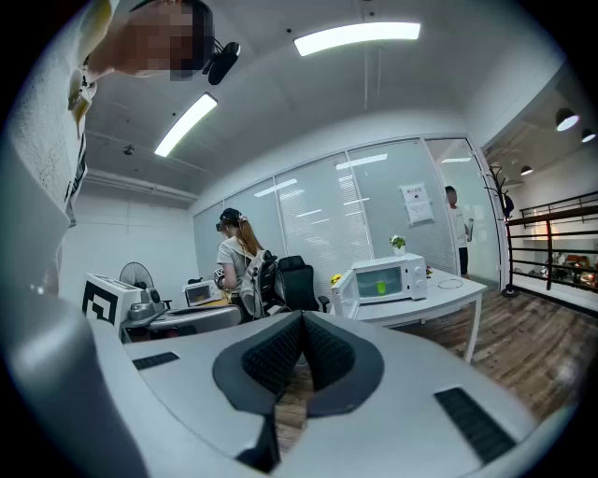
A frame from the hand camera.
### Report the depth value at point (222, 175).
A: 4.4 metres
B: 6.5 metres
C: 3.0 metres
B

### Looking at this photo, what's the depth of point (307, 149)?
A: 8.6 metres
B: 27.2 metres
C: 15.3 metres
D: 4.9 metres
D

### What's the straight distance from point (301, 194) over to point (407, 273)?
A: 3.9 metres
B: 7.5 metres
A

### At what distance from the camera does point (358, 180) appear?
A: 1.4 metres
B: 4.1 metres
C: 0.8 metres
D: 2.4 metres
B

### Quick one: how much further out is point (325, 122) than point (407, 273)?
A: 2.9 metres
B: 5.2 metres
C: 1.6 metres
A

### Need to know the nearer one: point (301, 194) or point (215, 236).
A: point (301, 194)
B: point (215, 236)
A

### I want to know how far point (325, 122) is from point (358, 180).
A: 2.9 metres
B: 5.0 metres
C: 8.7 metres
A

